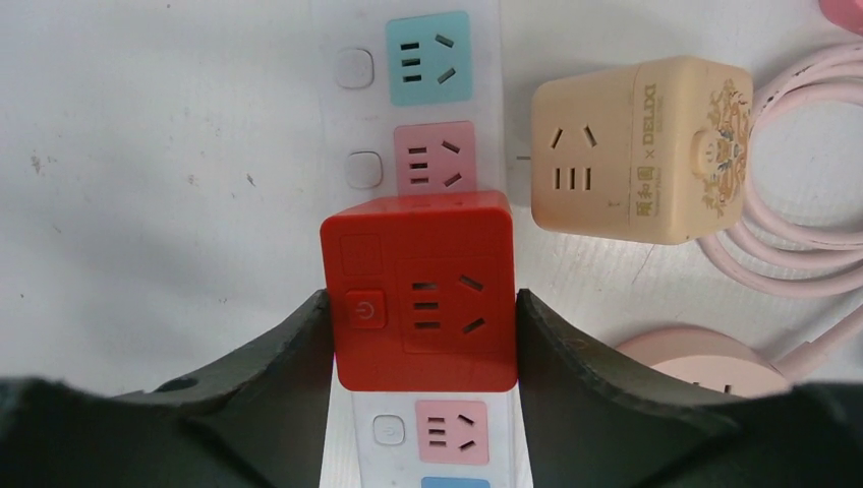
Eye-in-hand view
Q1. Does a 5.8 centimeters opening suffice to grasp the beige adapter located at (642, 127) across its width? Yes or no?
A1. no

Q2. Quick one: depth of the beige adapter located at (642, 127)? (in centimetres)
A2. 13.1 centimeters

